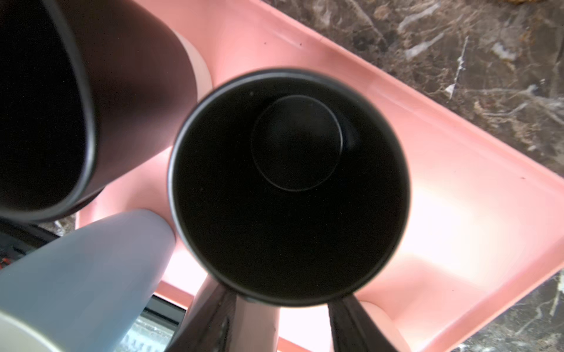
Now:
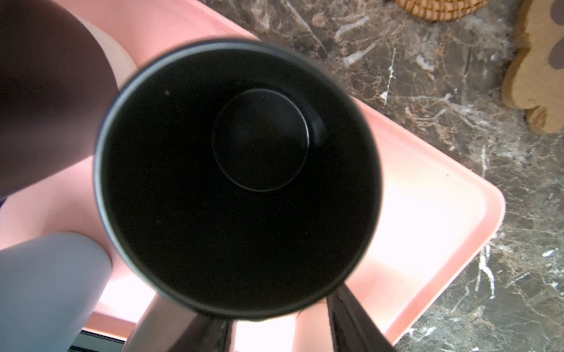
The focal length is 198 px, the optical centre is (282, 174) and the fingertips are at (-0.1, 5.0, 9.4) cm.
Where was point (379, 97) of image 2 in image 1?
[443, 90]
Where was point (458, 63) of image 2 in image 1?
[548, 50]
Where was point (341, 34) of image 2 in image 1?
[405, 25]
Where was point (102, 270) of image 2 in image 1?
[168, 244]
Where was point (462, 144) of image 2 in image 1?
[546, 143]
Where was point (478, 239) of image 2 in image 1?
[560, 256]
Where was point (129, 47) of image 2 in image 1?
[204, 50]
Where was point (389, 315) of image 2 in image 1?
[436, 326]
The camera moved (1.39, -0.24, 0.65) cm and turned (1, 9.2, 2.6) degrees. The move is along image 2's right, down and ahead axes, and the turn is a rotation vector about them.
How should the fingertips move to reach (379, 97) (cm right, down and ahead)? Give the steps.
In image 1: (443, 90)
Lens distortion: small, but non-square pixels can throw off triangulation
Depth ≈ 14.4 cm
Right of the camera ≈ 7.1 cm
Down from the camera ≈ -5.3 cm
From the fingertips = (right, down, depth) - fingertips = (7.1, -5.3, 14.4) - (-0.1, 5.0, 9.4) = (7.2, -10.3, 5.0) cm
Between the fingers? no
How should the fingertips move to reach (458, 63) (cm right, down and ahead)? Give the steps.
In image 1: (548, 50)
Lens distortion: small, but non-square pixels can throw off triangulation
Depth ≈ 14.0 cm
Right of the camera ≈ 12.5 cm
Down from the camera ≈ -7.4 cm
From the fingertips = (right, down, depth) - fingertips = (12.5, -7.4, 14.0) - (-0.1, 5.0, 9.4) = (12.6, -12.4, 4.6) cm
Between the fingers? no
